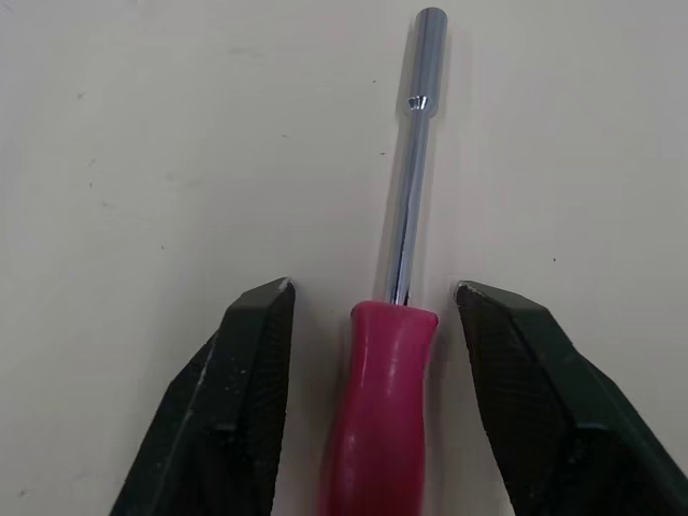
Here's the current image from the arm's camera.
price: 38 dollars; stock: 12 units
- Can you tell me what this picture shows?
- A tool with a pink handle and a silvery shaft lies on a pale surface between two dark gripper fingers.
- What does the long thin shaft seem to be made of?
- It seems to be made of shiny metal.
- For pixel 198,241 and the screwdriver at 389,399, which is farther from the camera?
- Pixel 198,241 is deeper.
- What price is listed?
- 38 dollars
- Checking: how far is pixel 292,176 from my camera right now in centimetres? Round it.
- Close to 11 centimetres.
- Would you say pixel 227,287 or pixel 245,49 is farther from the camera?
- Pixel 245,49, by depth.
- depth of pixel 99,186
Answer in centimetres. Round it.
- It's 11 centimetres away.
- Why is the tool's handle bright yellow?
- It isn't yellow; it's pink.
